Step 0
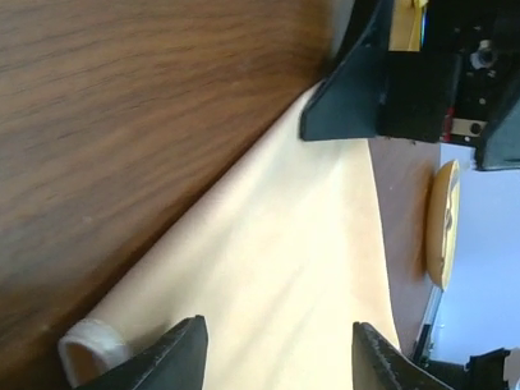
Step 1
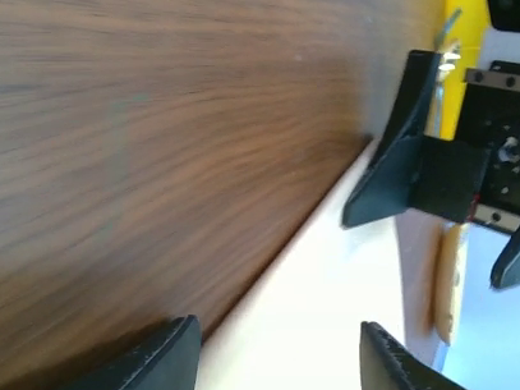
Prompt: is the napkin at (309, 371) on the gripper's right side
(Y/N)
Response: Y.

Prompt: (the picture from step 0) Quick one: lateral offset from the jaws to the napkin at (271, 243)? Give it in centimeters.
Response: 0.7 cm to the left.

